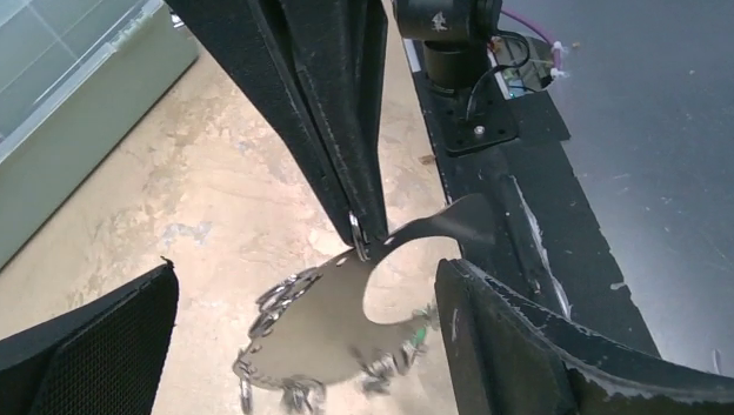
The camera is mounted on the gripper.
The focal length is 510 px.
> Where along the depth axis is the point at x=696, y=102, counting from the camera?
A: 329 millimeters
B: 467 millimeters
B
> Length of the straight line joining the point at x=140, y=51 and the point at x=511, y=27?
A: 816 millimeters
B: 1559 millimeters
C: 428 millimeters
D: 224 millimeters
C
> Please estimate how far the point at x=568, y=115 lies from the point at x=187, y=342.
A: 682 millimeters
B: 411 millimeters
B
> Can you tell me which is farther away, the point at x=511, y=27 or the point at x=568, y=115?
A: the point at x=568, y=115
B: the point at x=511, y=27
B
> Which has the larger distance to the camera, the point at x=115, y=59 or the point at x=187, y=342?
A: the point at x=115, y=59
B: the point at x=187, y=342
A
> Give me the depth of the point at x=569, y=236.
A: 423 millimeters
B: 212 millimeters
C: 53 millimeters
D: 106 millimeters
A
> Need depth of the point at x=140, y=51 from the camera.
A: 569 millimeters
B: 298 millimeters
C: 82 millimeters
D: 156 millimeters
A
